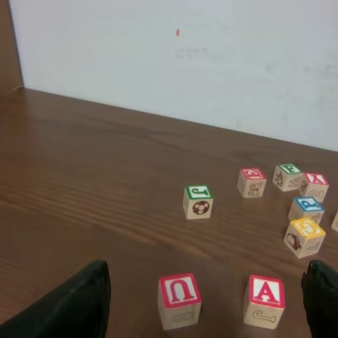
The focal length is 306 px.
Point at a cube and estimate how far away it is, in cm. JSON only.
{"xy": [266, 300], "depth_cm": 25.3}
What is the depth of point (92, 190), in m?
0.400
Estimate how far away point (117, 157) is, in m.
0.481
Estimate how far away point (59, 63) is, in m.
0.656
